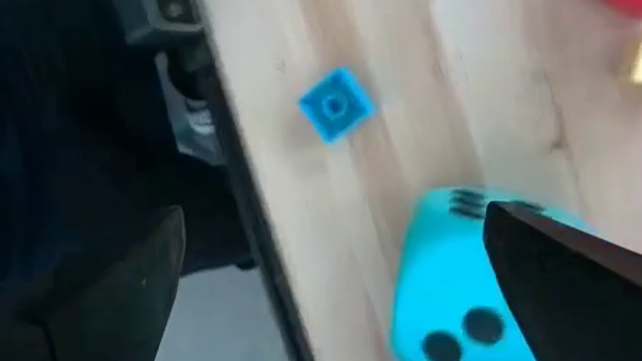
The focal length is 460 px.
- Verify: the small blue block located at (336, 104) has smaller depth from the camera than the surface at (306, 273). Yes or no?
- yes
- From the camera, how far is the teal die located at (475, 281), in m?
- roughly 0.194 m
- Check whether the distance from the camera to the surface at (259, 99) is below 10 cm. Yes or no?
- no
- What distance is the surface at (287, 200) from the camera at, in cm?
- roughly 30.8 cm
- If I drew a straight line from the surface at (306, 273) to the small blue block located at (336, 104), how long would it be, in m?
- roughly 0.121 m
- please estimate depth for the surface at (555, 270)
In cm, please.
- roughly 8.5 cm
